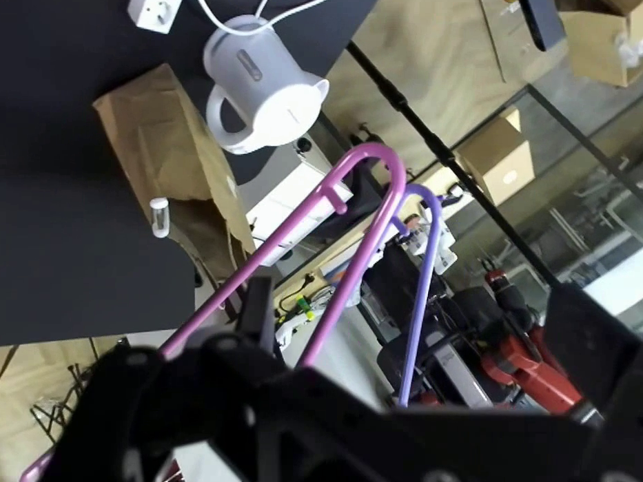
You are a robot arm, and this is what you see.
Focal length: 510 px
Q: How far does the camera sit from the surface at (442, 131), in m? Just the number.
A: 3.27
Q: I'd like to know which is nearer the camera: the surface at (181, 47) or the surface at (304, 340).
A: surface at (181, 47)
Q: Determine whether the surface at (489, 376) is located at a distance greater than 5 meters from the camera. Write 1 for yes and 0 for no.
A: 0
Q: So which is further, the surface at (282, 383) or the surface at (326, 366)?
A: surface at (326, 366)
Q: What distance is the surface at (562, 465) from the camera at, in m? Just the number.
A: 0.08
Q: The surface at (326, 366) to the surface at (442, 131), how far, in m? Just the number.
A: 1.78
